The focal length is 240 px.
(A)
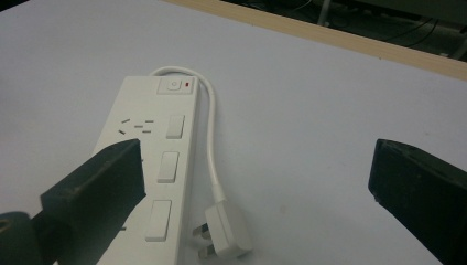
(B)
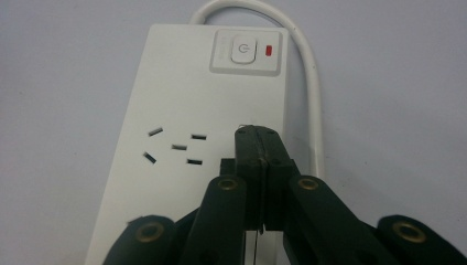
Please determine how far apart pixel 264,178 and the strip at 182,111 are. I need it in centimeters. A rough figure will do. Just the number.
7
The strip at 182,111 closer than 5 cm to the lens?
no
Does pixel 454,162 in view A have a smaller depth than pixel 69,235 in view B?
no
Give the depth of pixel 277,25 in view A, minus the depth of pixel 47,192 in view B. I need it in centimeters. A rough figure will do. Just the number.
27
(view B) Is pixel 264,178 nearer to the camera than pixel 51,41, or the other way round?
pixel 264,178
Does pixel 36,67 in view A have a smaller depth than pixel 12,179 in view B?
no
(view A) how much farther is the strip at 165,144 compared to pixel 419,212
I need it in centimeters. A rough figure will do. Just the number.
15
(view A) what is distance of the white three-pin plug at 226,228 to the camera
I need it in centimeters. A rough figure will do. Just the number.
16
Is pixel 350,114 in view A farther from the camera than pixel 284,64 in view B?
yes
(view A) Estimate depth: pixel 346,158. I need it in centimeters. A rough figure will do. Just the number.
24
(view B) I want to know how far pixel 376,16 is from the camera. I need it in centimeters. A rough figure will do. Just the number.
16
